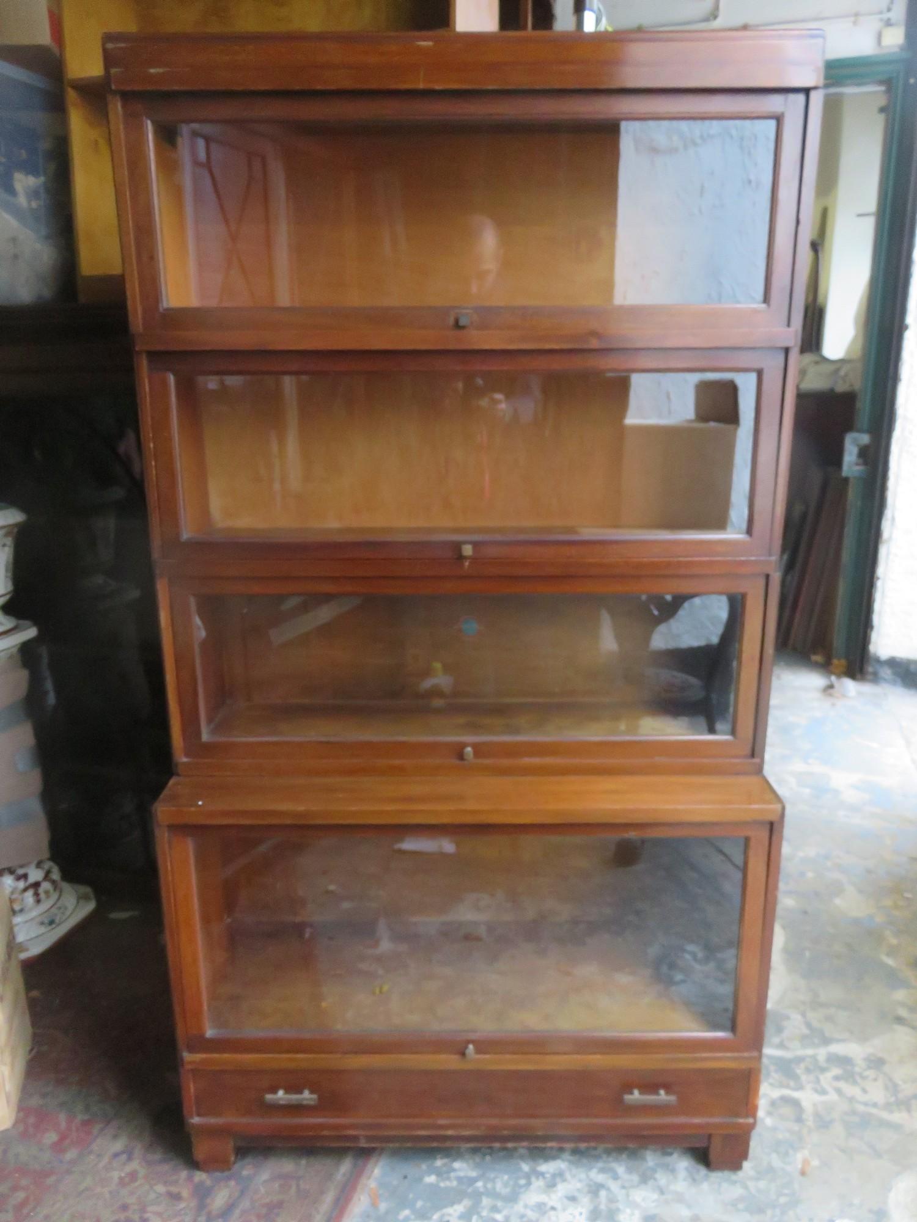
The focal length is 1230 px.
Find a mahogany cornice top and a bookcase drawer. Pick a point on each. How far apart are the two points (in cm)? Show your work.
Mahogany cornice top: at (466, 58), depth: about 155.0 cm
Bookcase drawer: at (468, 1095), depth: about 182.6 cm
Difference in the image plane: about 141.0 cm
Depth difference = 182.6 - 155.0 = 27.6 cm
Distance = sqrt(difference in the image plane^2 + depth difference^2) = sqrt(141.0^2 + 27.6^2) = 143.7 cm
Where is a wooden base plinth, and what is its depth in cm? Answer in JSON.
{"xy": [719, 1144], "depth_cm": 184.7}
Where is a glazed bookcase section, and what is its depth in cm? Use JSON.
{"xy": [460, 217], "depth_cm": 176.8}
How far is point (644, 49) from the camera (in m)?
1.55
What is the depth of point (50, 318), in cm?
225.9
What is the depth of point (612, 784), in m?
1.76
